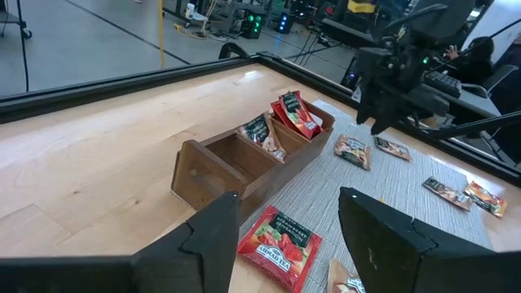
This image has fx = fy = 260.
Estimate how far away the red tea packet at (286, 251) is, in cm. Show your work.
True size ≈ 6.4 cm
Opposite edges: (252, 229), (310, 267)
Size in pixels = √((310 − 252)² + (267 − 229)²) = 69 px
Distance = focal length × true size / size in pixels = 260 × 6.4 / 69 = 24.1 cm
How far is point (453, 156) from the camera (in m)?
0.65
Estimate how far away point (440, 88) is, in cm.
100.3
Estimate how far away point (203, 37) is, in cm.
399.5
